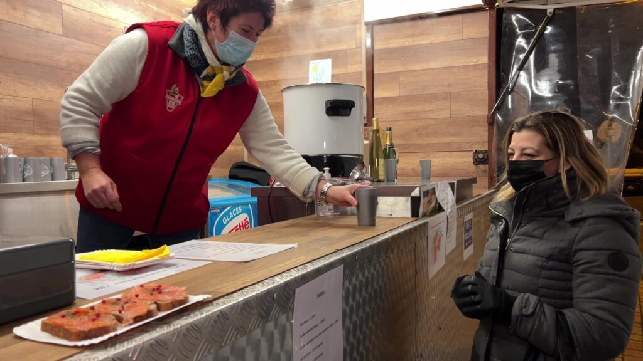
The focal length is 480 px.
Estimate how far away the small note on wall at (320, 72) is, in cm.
287.9
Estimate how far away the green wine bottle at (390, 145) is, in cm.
238.3
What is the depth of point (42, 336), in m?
0.483
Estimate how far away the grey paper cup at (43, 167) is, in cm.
248.6
